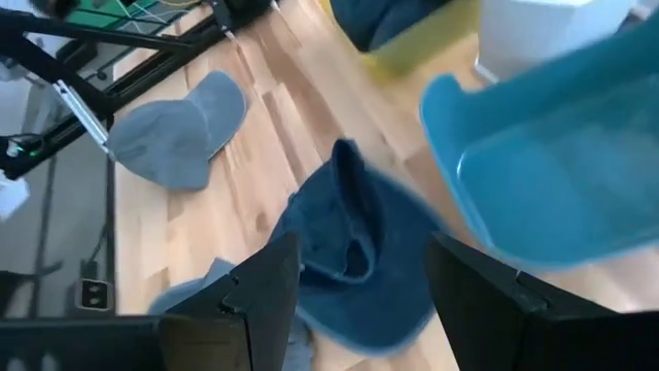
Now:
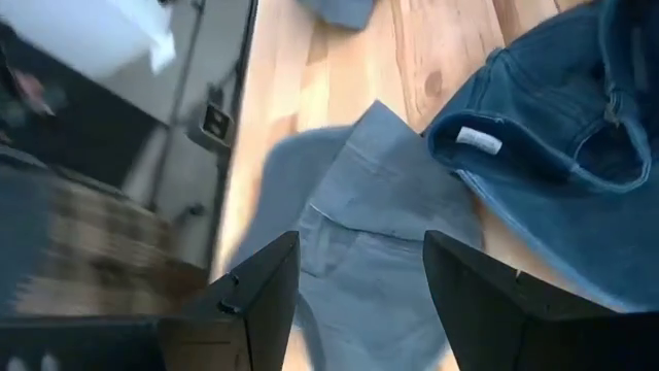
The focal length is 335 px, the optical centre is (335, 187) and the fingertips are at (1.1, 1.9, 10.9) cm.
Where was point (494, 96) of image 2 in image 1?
[296, 228]
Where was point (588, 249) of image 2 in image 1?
[354, 322]
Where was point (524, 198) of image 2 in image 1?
[318, 300]
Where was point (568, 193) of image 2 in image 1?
[340, 289]
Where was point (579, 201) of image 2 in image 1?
[347, 292]
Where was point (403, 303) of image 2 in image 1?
out of view
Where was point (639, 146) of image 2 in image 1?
[366, 251]
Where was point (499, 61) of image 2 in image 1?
[294, 203]
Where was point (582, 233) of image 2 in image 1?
[350, 312]
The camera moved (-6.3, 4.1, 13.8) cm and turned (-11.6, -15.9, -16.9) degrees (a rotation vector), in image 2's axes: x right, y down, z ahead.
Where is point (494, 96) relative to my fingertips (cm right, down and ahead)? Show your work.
In image 1: (296, 228)
Lens distortion: small
Without the rotation = (296, 228) rotated by (11.6, 15.9, 16.9) degrees = (388, 161)
Shift in x = 388 − 494 = -106 px
Pixels from centre = 388 − 335 = 53 px
Depth = (focal length × move right − pixels from centre × move ahead) / shift = (335 × (-6.3) − 53 × 13.8) / (-106) = (-2110.5 − 731.4) / (-106) = -2841.9 / (-106) = 26.8 cm
Right of the camera = (x − centre x) × depth / focal length = (494 − 335) × 26.8 / 335 = 12.7 cm
Down from the camera = (y − centre y) × depth / focal length = (96 − 187) × 26.8 / 335 = -7.3 cm
From the fingertips = (right, down, depth) − fingertips = (12.7, -7.3, 26.8) − (1.1, 1.9, 10.9) = (11.6, -9.2, 15.9) cm
Between the fingers? no
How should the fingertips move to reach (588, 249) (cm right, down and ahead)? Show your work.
In image 1: (354, 322)
Lens distortion: small
Without the rotation = (354, 322) rotated by (11.6, 15.9, 16.9) degrees = (415, 266)
Shift in x = 415 − 588 = -173 px
Pixels from centre = 415 − 335 = 80 px
Depth = (focal length × move right − pixels from centre × move ahead) / shift = (335 × (-6.3) − 80 × 13.8) / (-173) = (-2110.5 − 1104) / (-173) = -3214.5 / (-173) = 18.6 cm
Right of the camera ≈ 14.2 cm
Down from the camera ≈ 3.5 cm
From the fingertips = (right, down, depth) − fingertips = (14.2, 3.5, 18.6) − (1.1, 1.9, 10.9) = (13.1, 1.6, 7.7) cm
Between the fingers? no
